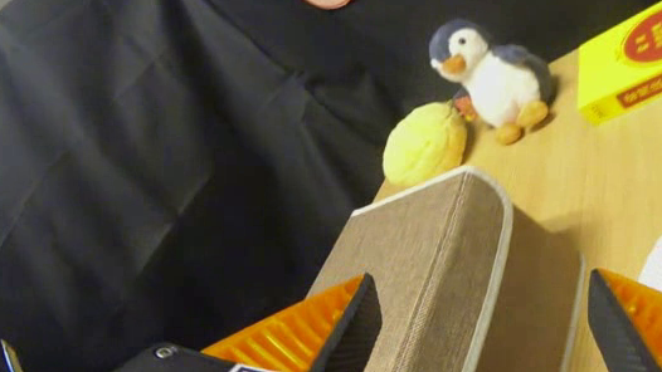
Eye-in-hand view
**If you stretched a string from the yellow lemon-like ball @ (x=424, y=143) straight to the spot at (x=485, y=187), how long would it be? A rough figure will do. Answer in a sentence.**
The distance is about 37 cm.

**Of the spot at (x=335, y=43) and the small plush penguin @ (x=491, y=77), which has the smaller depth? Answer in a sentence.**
The closer one is the small plush penguin @ (x=491, y=77).

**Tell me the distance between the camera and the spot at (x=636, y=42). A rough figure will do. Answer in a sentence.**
The spot at (x=636, y=42) sits about 41 cm away.

